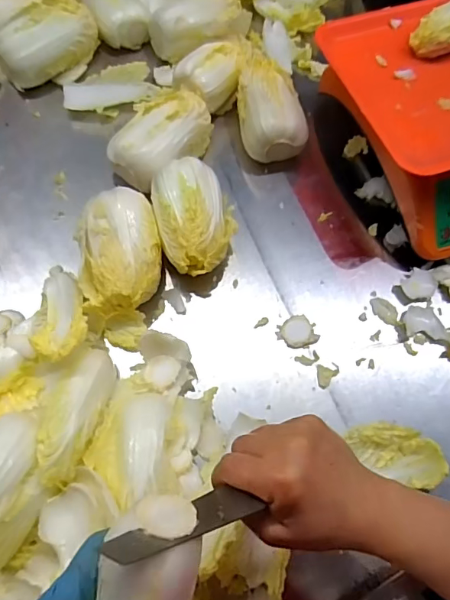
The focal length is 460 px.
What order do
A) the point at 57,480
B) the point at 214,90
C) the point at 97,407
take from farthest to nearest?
the point at 214,90 > the point at 97,407 > the point at 57,480

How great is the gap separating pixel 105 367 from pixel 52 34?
0.427 m

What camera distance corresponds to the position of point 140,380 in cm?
45.5

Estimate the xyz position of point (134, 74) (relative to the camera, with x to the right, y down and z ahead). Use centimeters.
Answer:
(-11.9, -29.8, 60.9)

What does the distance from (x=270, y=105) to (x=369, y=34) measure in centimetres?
13.8

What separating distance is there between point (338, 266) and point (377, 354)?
0.109 meters

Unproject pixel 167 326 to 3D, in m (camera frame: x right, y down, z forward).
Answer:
(-0.061, 0.028, 0.493)

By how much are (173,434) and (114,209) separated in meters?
0.229

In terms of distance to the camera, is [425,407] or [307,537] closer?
[307,537]

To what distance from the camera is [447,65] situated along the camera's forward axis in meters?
0.501

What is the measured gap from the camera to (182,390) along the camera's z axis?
18.29 inches

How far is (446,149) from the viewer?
0.449 m

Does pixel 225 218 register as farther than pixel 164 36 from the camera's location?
No

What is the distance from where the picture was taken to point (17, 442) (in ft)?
1.271

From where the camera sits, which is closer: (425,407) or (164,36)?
(425,407)

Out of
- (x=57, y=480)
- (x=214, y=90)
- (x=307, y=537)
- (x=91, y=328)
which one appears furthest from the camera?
(x=214, y=90)

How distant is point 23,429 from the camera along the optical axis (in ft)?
1.302

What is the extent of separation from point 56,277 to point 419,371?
392 mm

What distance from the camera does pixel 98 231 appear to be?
472 millimetres

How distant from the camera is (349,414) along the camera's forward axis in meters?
0.457

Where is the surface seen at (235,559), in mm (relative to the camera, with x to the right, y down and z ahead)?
(9, 221, 397)

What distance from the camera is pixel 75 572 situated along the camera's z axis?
256 mm

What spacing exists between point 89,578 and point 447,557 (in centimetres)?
21.4
